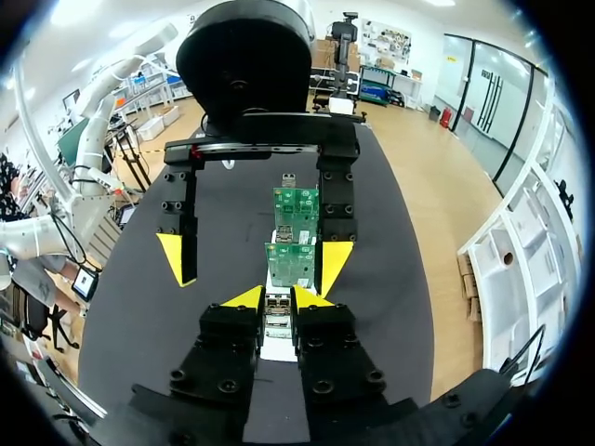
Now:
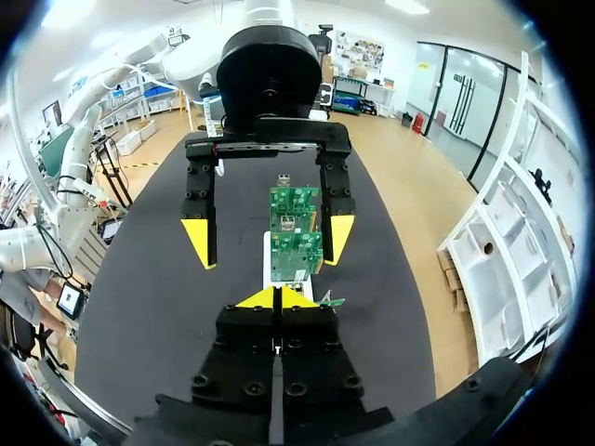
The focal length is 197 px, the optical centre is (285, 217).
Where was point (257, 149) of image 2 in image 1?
[243, 151]
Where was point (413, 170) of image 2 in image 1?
[438, 166]
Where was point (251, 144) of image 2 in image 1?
[235, 146]
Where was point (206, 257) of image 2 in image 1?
[181, 275]
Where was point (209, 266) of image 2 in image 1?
[186, 282]
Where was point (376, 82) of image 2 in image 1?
[404, 73]
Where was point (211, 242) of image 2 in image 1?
[188, 259]
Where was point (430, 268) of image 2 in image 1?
[448, 273]
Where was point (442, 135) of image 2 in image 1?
[469, 132]
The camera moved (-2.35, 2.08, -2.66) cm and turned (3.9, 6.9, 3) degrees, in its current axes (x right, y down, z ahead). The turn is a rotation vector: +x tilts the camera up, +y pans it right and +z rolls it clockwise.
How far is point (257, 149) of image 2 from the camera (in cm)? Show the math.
Same point in image 1: (243, 151)
Lens distortion: small
With the camera's turn undone = (243, 151) rotated by (-3.9, -6.9, -3) degrees = (215, 167)
Shift in x = 215 - 257 = -42 px
Pixels from centre = 215 - 285 = -70 px
Depth = (focal length * move right - pixels from centre * move ahead) / shift = (197 * (-2.35) - (-70) * (-2.66)) / (-42) = (-462.95 - 186.2) / (-42) = -649.15 / (-42) = 15.5 cm
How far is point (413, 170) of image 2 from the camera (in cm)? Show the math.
Same point in image 1: (438, 166)
Lens distortion: too large to triangulate
Estimated depth: about 206.0 cm
